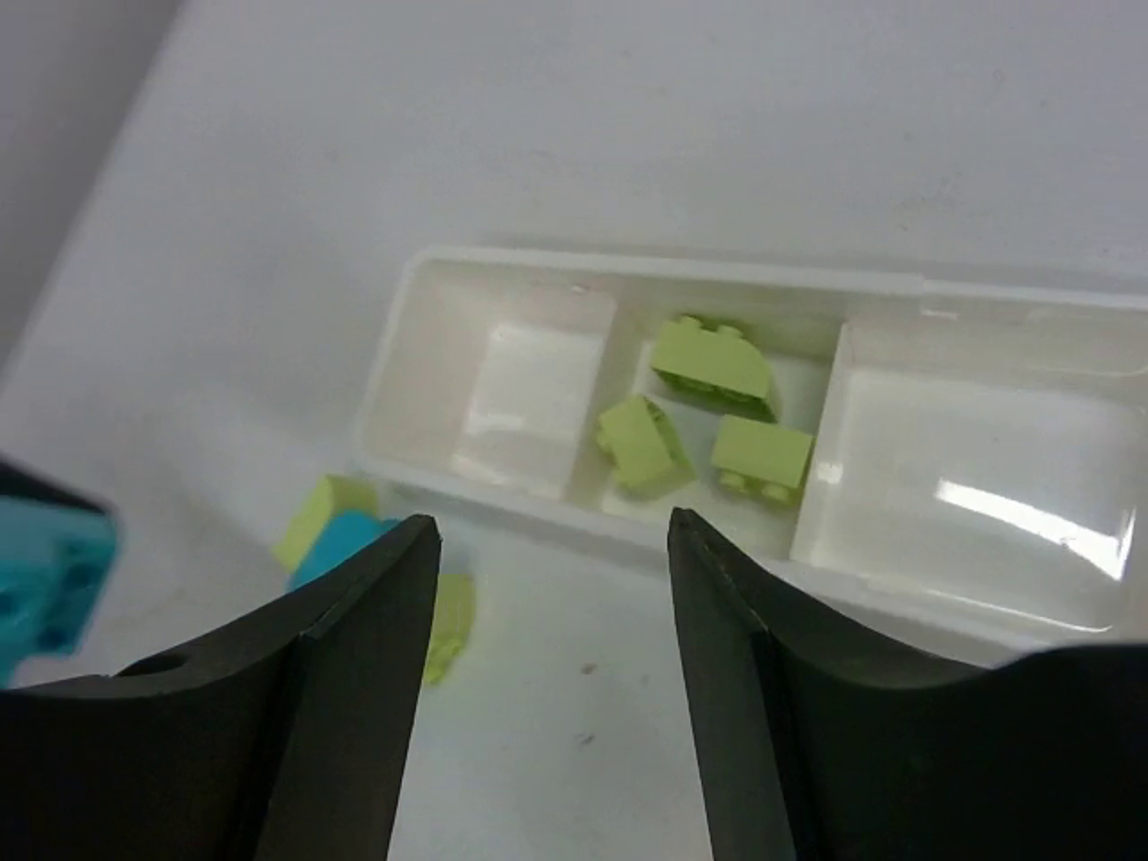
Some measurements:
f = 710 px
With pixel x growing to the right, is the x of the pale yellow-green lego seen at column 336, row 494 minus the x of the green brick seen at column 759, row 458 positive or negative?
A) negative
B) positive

A)

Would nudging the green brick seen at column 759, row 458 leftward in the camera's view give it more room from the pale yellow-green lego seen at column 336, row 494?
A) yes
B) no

B)

